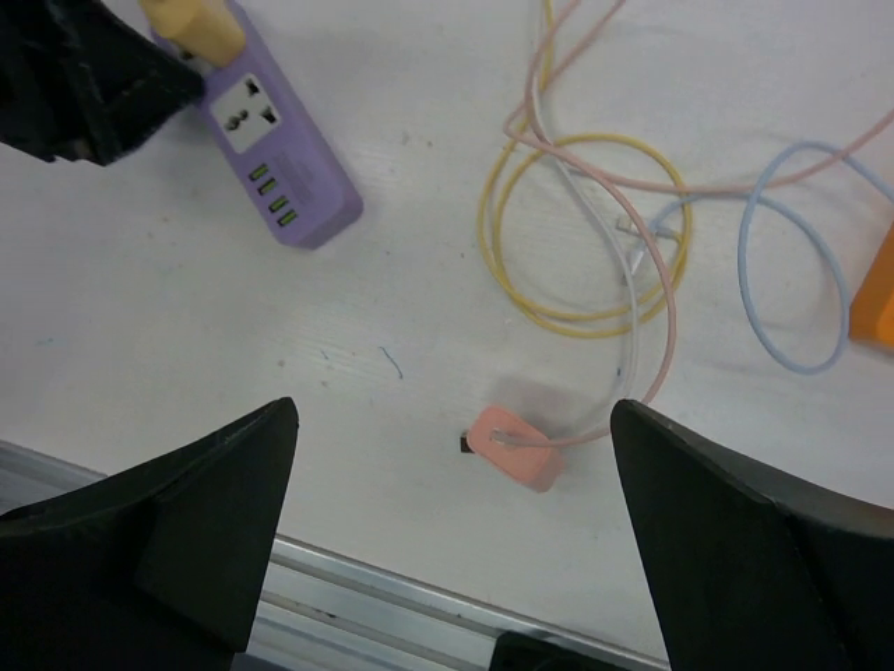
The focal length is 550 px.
what's the side-to-side gap from the fingers to the yellow plug
12.9 cm to the left

what's the side-to-side gap from the fingers to the purple power strip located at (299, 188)
8.8 cm to the left

Along the gripper's forward direction, how far do the fingertips have left to the purple power strip?
18.2 cm

How far does the hand need to go straight ahead to be even with the yellow plug?
21.5 cm

